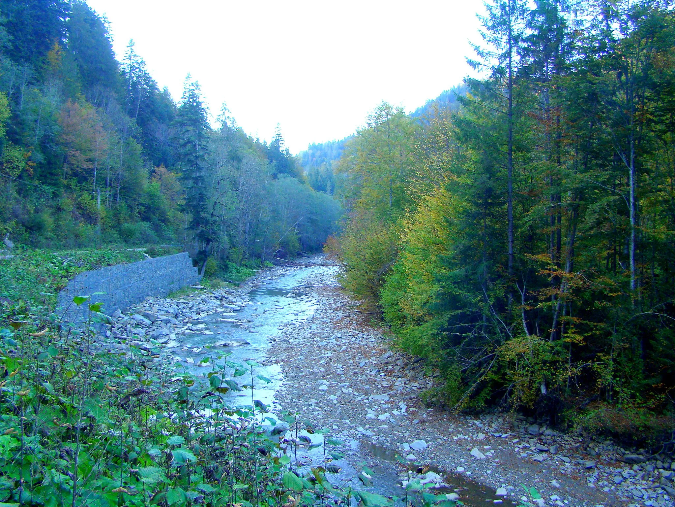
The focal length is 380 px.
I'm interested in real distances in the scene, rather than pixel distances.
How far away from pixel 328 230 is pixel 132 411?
4682 cm

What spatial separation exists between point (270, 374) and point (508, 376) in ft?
20.2

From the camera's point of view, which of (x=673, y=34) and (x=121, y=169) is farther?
(x=121, y=169)

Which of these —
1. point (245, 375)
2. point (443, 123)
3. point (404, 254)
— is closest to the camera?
point (245, 375)

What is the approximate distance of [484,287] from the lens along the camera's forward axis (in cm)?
844

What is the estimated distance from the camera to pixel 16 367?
3.00m

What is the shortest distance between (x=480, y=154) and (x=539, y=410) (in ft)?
18.3

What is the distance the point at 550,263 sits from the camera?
25.6 feet

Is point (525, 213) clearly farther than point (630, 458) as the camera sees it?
Yes

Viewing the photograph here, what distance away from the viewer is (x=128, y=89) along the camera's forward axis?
38.2 m

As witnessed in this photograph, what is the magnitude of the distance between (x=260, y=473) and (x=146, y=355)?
2060 mm

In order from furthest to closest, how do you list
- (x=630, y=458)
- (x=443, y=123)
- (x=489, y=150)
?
(x=443, y=123) → (x=489, y=150) → (x=630, y=458)

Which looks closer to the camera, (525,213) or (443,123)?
(525,213)

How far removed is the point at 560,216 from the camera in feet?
26.0

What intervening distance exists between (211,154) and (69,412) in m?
26.6

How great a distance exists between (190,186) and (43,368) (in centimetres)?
2250

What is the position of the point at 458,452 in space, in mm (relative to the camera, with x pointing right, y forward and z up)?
(2261, 7070, -3697)

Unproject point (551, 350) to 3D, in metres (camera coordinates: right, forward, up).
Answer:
(4.23, 7.50, -1.90)

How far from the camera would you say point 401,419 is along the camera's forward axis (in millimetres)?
8281

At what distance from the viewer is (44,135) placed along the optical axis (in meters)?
21.9

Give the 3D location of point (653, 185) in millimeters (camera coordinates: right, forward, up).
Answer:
(5700, 6859, 1223)

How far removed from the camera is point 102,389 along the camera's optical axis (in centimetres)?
358

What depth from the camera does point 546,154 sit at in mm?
8023
